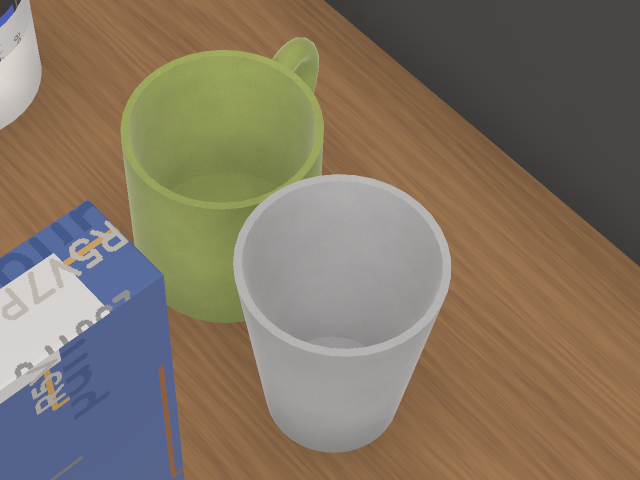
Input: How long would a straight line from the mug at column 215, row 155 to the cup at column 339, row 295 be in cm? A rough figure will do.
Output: 9 centimetres
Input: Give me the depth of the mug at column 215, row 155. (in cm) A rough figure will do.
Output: 64 centimetres
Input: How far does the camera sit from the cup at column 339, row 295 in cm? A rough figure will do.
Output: 58 centimetres
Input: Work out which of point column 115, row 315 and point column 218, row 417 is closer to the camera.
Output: point column 115, row 315
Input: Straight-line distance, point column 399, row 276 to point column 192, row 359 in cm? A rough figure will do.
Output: 10 centimetres
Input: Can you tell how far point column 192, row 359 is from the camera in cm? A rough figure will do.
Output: 60 centimetres
